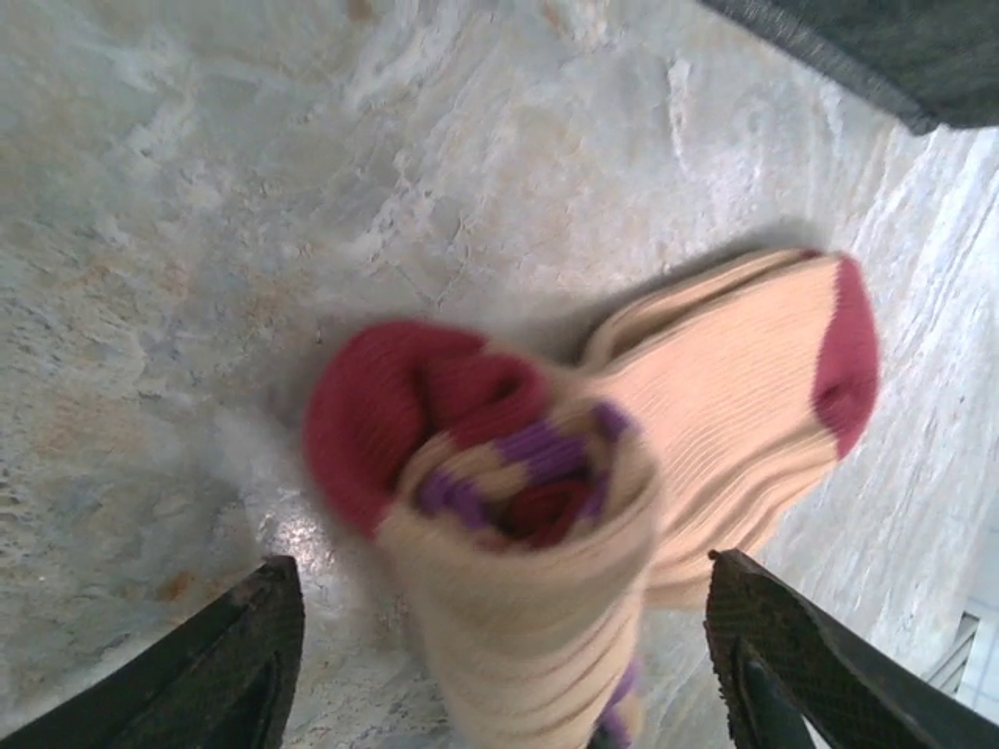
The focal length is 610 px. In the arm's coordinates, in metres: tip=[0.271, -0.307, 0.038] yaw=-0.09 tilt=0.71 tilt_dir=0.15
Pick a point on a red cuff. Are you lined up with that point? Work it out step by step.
Red cuff: at (406, 406)
Where the gripper would land if lowered straight down: (506, 587)
Error right in the picture ≈ -0.001 m
Error up in the picture ≈ 0.024 m
Picture right, in the arm's axes = (cos(yaw), sin(yaw)) = (cos(-0.09), sin(-0.09)) = (0.996, -0.090)
Picture up, in the arm's axes = (-sin(yaw), cos(yaw)) = (0.090, 0.996)
Move = error right × picture right + error up × picture up = -0.001 × (0.996, -0.090) + 0.024 × (0.090, 0.996) = (0.001, 0.024) m
Target = tip + move = (0.271, -0.307) + (0.001, 0.024) = (0.272, -0.283) m
Length of the move = √(0.001² + 0.024²) = 0.024 m
Lined up (within 0.02 m)? 0.024 ≥ 0.02, so no
